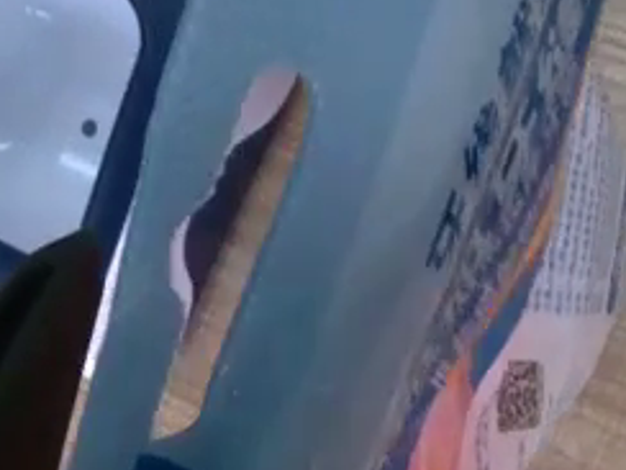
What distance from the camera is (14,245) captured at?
0.21 metres

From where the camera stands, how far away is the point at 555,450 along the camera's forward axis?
231 millimetres

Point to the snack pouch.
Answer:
[393,219]

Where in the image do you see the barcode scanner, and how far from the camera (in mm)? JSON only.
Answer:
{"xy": [6, 96], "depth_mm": 205}

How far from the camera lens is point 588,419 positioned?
0.23 m

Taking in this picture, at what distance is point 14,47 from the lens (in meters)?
0.20

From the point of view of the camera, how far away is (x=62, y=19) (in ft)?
0.66

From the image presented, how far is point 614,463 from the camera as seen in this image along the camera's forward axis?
0.745 ft
